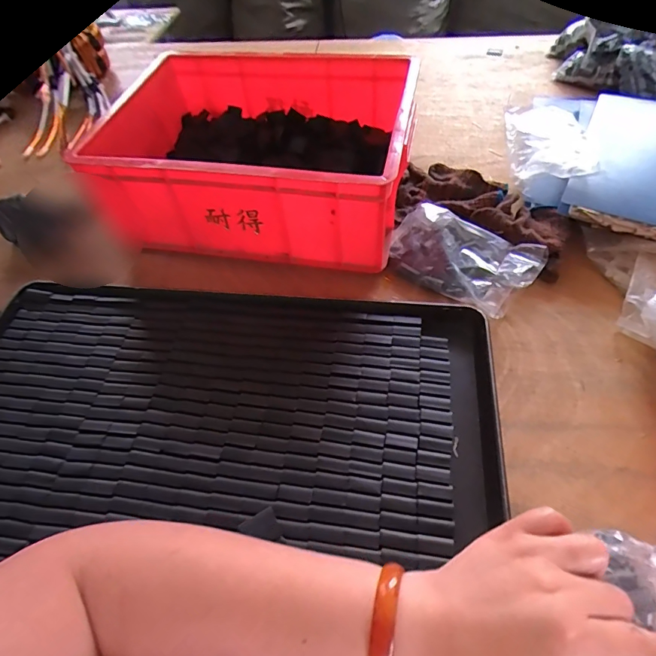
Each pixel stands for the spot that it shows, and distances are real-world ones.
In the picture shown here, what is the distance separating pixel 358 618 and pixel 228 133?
2.282ft

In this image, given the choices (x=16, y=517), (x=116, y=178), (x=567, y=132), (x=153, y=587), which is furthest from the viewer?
(x=567, y=132)

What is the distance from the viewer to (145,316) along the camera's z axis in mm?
529

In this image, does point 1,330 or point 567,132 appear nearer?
point 1,330

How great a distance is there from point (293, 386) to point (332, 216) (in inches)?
8.15

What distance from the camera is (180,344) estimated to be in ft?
1.674

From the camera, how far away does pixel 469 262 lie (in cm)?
53.6

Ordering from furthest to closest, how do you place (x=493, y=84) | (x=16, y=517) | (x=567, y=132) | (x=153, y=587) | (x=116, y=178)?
(x=493, y=84), (x=567, y=132), (x=116, y=178), (x=16, y=517), (x=153, y=587)

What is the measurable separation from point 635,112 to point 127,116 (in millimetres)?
739

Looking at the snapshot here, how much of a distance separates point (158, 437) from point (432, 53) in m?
0.975

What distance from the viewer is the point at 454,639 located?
0.225m

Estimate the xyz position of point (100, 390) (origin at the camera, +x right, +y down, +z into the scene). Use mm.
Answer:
(-254, 69, 481)

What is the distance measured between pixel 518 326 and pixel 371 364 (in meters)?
0.188

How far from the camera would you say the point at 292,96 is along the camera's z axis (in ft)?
2.328

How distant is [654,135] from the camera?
62.0cm

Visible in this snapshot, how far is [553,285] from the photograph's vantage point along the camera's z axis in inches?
21.48

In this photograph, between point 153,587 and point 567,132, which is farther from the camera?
point 567,132

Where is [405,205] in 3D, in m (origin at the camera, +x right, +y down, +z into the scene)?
(0.117, -0.184, 0.646)

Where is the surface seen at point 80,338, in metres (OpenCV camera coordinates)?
(-0.305, 0.013, 0.529)

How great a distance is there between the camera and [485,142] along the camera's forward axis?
0.740 meters

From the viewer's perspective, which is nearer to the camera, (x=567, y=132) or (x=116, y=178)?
(x=116, y=178)

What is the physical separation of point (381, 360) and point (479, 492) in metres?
0.163

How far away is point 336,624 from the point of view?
23.9cm
